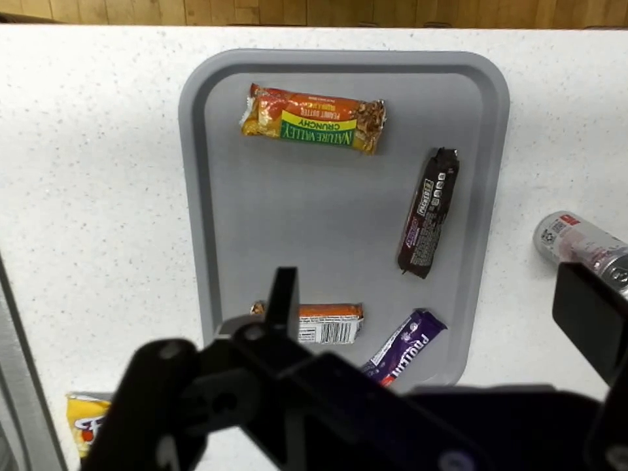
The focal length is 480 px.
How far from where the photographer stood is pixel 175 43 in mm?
394

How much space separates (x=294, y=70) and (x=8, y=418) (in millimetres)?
460

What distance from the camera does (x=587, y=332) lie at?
0.136 meters

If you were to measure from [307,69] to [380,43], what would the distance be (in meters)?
0.070

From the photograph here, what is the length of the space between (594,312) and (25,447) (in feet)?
1.963

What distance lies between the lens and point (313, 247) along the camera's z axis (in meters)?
0.491

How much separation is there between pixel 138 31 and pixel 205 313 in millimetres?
261

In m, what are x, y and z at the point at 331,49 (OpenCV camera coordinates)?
(0.015, -0.160, 0.408)

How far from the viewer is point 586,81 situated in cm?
46.9

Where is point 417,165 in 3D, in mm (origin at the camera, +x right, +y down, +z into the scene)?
(103, -71, 473)

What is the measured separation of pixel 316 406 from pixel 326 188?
0.388 m

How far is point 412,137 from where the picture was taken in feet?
1.509

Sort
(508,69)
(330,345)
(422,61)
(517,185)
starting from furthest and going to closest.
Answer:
1. (330,345)
2. (517,185)
3. (508,69)
4. (422,61)

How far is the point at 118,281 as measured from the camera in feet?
1.550

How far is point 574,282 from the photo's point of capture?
0.467 feet

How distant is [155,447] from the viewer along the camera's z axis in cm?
8.1

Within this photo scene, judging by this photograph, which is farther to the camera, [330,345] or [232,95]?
[330,345]

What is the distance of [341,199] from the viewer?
0.474 metres

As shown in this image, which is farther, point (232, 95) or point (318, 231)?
point (318, 231)

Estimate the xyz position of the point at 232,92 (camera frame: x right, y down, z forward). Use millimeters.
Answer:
(-70, -123, 414)

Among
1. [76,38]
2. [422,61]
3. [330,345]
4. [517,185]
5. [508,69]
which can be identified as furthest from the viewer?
[330,345]

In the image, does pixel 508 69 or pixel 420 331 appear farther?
pixel 420 331

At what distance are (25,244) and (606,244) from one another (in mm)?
546
